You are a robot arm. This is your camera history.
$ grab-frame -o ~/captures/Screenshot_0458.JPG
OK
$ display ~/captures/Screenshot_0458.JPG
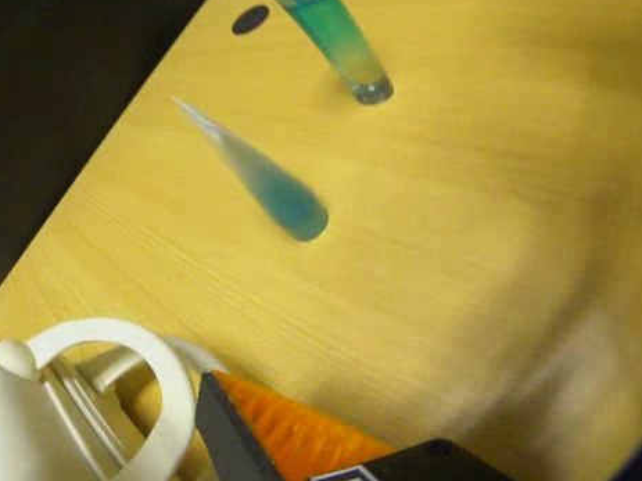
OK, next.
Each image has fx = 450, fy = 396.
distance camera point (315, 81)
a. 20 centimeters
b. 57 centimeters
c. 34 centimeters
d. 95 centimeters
c. 34 centimeters

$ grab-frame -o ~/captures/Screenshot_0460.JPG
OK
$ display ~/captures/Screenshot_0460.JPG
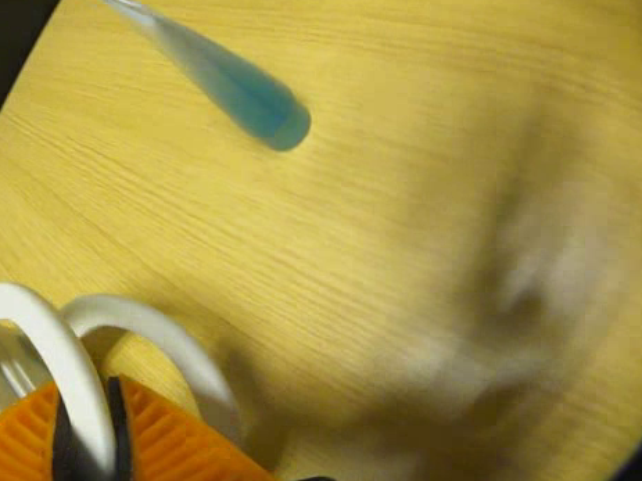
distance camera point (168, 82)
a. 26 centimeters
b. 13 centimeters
a. 26 centimeters

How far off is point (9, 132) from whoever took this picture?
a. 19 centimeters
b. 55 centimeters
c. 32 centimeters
c. 32 centimeters

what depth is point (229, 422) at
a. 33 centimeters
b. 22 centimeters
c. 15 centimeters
c. 15 centimeters

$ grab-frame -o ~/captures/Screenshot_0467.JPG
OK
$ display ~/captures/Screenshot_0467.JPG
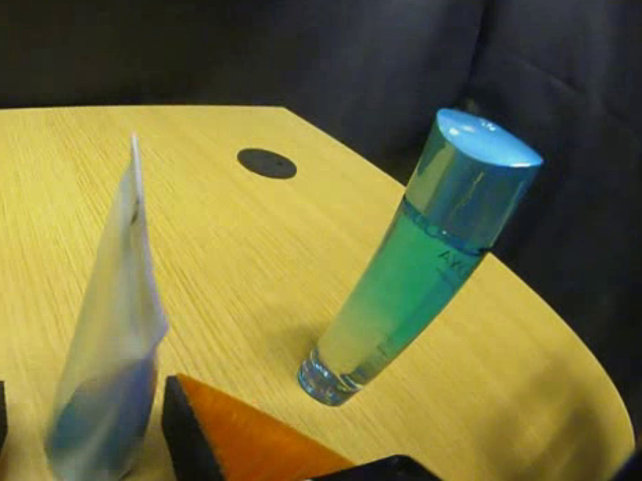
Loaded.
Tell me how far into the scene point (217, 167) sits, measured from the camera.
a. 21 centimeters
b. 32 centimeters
b. 32 centimeters

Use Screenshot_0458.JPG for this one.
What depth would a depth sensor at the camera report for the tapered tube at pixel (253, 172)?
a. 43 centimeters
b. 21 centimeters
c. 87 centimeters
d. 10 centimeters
b. 21 centimeters

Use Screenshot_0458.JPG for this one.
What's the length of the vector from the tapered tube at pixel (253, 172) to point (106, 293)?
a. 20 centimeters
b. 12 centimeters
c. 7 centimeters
a. 20 centimeters

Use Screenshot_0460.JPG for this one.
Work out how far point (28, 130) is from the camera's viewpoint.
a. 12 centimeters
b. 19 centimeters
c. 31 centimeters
c. 31 centimeters

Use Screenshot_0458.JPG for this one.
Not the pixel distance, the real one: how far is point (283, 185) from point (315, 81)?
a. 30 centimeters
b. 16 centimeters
b. 16 centimeters

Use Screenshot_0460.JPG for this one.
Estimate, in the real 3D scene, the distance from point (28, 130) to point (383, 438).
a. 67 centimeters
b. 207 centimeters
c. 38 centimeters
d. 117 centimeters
c. 38 centimeters

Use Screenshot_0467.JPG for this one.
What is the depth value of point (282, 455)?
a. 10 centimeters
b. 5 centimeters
a. 10 centimeters

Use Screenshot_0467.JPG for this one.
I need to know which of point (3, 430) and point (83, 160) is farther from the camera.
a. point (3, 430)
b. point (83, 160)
b. point (83, 160)

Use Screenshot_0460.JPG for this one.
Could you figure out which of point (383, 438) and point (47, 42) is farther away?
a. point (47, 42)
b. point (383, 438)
a. point (47, 42)

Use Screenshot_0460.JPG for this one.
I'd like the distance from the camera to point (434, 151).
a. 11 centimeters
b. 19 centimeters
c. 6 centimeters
b. 19 centimeters

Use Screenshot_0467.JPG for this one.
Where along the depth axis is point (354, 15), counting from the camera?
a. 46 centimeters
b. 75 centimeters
a. 46 centimeters

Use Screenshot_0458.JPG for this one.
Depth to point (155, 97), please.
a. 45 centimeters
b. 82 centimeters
a. 45 centimeters

